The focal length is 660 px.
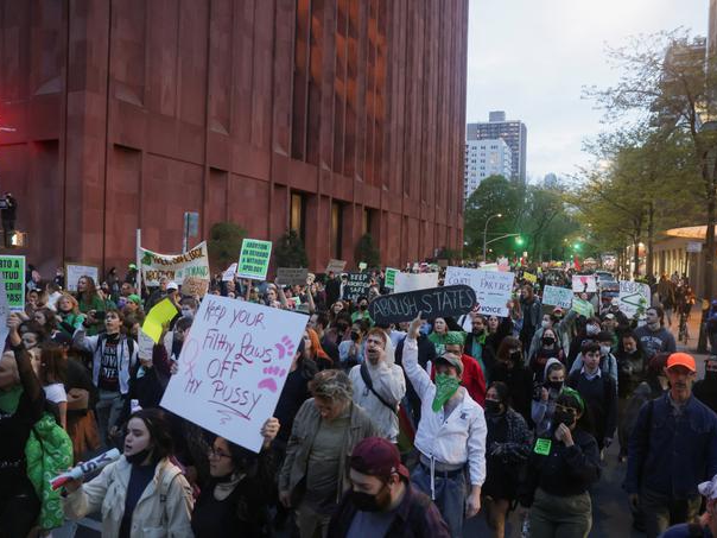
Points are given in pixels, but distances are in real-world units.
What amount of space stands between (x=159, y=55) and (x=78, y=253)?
7.95 meters

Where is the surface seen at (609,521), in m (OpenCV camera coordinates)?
(2.50, 2.52, 6.55)

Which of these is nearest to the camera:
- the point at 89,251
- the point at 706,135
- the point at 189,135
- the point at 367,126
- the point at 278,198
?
the point at 706,135

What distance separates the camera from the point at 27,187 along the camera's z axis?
23.1m

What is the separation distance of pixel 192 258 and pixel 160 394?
755cm

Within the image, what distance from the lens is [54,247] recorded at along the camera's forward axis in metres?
22.4

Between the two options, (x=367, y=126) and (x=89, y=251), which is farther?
(x=367, y=126)

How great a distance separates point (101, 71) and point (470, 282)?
55.6 feet

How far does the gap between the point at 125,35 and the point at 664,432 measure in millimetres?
22981

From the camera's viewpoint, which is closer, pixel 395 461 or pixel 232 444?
pixel 395 461

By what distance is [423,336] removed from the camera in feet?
27.1

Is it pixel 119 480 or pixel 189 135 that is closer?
pixel 119 480

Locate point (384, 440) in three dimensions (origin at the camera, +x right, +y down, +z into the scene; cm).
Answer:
(12, 78, 304)

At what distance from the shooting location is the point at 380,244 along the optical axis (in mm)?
45163

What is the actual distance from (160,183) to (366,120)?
20099 mm

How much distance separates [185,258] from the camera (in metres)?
13.4

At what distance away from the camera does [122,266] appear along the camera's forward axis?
76.5 ft

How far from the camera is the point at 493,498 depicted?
17.7 ft

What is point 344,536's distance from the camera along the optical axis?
3028 millimetres

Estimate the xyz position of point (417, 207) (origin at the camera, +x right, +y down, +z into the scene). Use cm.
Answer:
(465, -488, 5246)

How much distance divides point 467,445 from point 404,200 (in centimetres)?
4472

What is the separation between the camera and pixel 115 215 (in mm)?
23108

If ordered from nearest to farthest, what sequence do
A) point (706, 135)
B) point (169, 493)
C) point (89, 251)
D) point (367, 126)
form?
1. point (169, 493)
2. point (706, 135)
3. point (89, 251)
4. point (367, 126)
